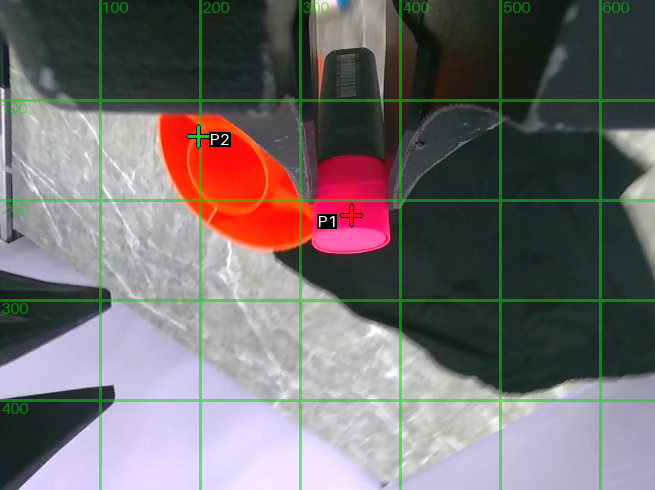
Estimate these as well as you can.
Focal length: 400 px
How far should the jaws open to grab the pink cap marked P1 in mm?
about 25 millimeters

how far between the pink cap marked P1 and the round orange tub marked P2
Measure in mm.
about 180 millimeters

